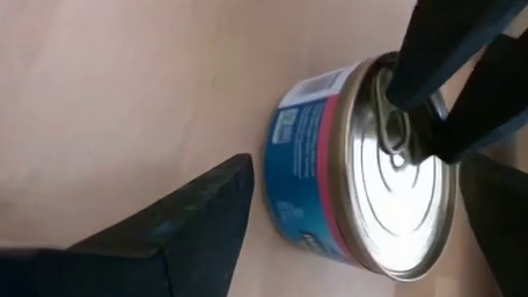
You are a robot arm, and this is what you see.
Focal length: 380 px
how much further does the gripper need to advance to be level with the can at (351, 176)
The can at (351, 176): 0.010 m.
